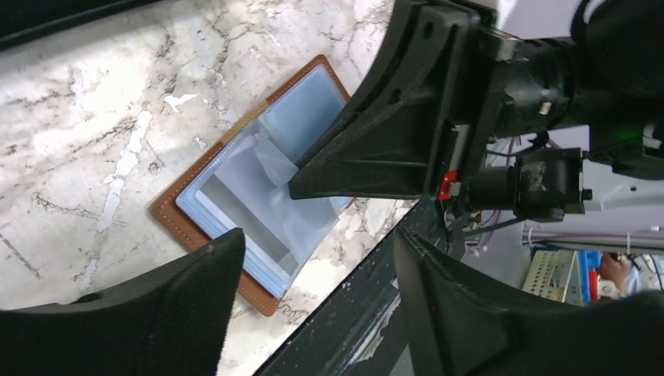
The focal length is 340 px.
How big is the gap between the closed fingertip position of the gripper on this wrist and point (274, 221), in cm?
8.0

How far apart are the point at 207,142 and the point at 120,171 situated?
0.164ft

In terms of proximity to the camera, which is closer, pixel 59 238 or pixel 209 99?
pixel 59 238

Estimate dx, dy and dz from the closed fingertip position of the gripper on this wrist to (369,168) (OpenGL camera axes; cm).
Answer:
(2.7, 3.3, -5.0)

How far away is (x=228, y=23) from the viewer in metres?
0.210

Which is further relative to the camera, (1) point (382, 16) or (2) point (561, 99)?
(1) point (382, 16)

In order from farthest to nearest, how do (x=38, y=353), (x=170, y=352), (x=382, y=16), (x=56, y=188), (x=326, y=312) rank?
(x=382, y=16) > (x=326, y=312) > (x=56, y=188) > (x=170, y=352) > (x=38, y=353)

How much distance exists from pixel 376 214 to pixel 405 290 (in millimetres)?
210

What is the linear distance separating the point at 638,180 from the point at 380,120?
339mm

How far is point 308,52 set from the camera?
0.263 meters

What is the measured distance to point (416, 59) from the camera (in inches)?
6.27

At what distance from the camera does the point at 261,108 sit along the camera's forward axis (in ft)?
0.736

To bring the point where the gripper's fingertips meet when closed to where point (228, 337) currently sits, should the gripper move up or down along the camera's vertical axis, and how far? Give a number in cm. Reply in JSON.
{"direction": "down", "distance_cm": 7.1}

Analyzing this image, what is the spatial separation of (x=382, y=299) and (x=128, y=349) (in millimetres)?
300

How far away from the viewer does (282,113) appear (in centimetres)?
22.6

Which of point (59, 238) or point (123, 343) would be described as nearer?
point (123, 343)

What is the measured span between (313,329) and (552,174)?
1.061 ft

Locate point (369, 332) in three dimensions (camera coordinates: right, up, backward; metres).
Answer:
(0.032, -0.133, -0.320)

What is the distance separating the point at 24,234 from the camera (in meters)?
0.139

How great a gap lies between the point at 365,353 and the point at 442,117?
23.6cm

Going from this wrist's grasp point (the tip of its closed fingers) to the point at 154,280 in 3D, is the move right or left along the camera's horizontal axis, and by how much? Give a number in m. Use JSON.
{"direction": "left", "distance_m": 0.039}

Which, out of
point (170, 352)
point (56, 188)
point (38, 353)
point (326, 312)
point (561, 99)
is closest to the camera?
point (38, 353)

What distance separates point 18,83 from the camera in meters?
0.138

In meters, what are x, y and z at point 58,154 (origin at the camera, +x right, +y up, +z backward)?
(-0.122, 0.017, -0.147)

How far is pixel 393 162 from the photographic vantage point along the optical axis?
0.193 metres

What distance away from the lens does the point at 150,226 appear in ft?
0.576

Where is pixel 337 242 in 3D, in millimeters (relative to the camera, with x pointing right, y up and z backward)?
(2, -42, -289)
